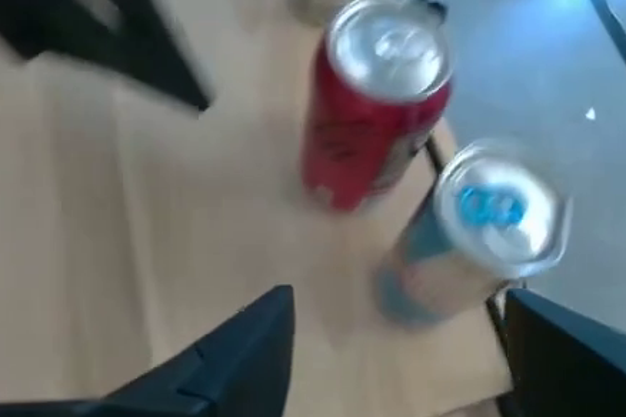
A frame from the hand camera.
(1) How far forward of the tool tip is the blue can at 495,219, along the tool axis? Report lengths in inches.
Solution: Around 2.3 in to go.
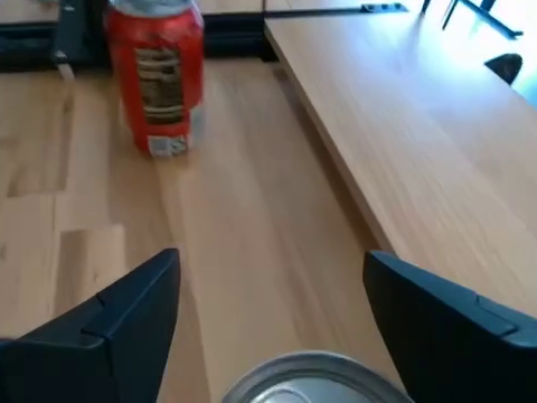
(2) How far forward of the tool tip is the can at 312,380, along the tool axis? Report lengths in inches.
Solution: Around 2.3 in to go.
